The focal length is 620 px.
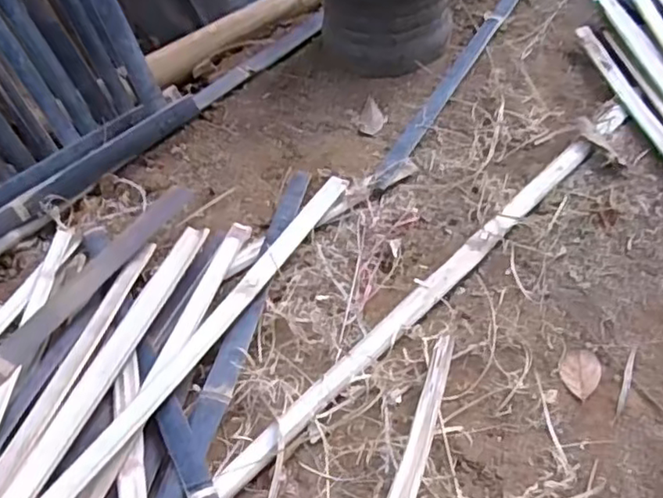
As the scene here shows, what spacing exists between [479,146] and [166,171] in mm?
526

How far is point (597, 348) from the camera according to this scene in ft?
2.520

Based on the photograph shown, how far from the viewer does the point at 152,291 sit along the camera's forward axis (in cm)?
84.6

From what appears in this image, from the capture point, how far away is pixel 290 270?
2.932 feet

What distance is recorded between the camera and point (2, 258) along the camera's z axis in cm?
101.0

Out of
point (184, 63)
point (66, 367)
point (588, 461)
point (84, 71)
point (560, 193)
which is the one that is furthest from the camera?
point (184, 63)

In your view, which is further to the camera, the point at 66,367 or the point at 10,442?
the point at 66,367

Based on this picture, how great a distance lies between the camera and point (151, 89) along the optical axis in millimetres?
1103

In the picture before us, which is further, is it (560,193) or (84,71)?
(84,71)

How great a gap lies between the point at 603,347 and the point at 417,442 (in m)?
0.347

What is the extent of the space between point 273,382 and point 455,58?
2.408 feet

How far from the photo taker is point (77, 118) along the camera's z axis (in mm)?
1129

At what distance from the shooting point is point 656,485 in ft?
2.110

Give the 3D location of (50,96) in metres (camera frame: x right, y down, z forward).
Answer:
(-0.479, -0.251, 1.100)

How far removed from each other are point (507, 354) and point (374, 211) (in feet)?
1.037

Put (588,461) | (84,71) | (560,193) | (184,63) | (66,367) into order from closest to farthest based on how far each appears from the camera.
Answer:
(588,461) → (66,367) → (560,193) → (84,71) → (184,63)

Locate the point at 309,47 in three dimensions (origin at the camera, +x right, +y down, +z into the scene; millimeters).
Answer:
(-44, -389, 1298)

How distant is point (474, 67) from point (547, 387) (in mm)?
664

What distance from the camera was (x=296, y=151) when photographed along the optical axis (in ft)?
3.626

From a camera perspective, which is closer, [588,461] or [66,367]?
[588,461]

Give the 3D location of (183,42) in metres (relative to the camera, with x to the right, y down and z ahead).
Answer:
(-0.298, -0.403, 1.314)

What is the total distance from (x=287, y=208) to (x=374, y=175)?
146mm

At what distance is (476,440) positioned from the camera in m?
0.697
